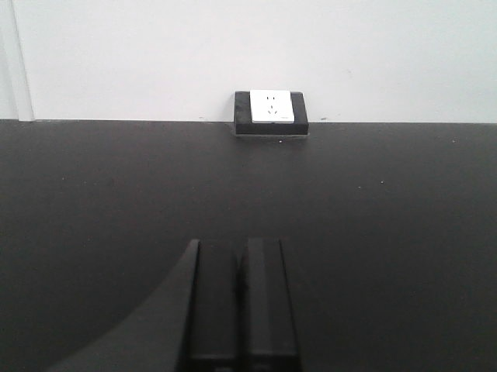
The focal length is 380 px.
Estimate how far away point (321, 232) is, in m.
0.442
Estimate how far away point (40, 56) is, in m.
0.758
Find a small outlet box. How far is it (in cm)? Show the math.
Position in the image: (265, 125)
Edge pixels: (234, 113), (306, 113)
Size in pixels = 306 - 234 = 72 px
Real size ≈ 14.5 cm
Distance from the camera = focal length × real size / size in pixels = 380 × 14.5 / 72 = 76.5 cm
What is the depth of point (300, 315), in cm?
8.4
